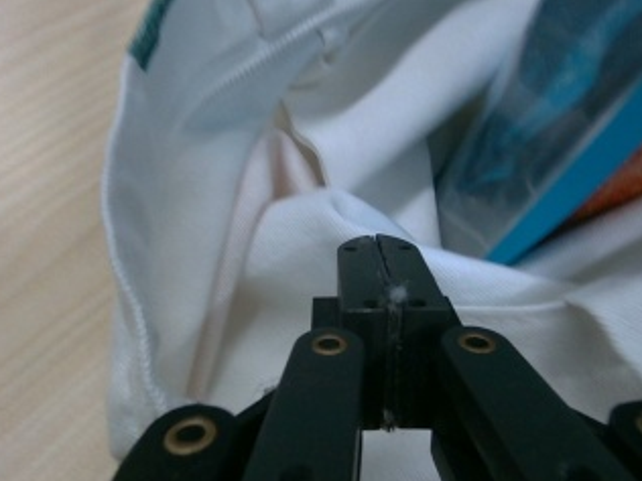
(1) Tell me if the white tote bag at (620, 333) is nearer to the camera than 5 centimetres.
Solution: No.
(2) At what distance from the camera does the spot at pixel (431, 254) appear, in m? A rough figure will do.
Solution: The spot at pixel (431, 254) sits 0.11 metres from the camera.
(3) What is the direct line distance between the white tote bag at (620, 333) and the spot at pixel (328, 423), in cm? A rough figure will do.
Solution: The white tote bag at (620, 333) and the spot at pixel (328, 423) are 7 centimetres apart.
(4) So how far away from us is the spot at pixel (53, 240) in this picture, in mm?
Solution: The spot at pixel (53, 240) sits 173 millimetres from the camera.
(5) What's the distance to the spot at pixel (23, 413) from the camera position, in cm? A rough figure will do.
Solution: From the viewpoint of this photo, the spot at pixel (23, 413) is 14 centimetres away.
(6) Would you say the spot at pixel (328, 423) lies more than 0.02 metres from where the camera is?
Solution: Yes.
